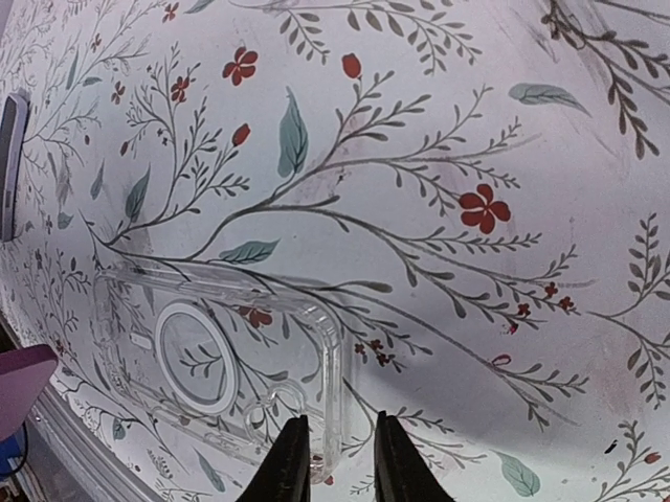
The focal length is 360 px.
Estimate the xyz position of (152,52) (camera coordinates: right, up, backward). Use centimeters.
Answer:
(-9.4, 10.0, -14.7)

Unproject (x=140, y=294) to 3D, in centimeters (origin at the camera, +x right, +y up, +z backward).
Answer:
(-10.1, -2.3, -16.4)

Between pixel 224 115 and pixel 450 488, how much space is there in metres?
0.17

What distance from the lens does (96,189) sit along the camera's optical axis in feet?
0.58

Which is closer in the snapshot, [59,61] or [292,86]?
[292,86]

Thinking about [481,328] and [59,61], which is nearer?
[481,328]

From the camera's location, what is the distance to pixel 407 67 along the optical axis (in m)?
0.10

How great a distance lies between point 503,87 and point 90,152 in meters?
0.22

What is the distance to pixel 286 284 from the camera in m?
0.13

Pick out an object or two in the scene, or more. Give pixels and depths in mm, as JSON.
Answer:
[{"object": "case", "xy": [200, 357], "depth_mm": 150}]

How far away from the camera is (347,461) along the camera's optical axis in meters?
0.12

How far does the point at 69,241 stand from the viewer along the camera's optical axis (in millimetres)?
198

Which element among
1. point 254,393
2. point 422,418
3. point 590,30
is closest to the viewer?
point 590,30

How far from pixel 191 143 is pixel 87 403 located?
0.767 ft

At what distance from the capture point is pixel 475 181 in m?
0.10

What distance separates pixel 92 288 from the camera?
0.19 meters

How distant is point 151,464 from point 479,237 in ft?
0.80

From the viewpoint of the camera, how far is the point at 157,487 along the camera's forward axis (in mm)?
194
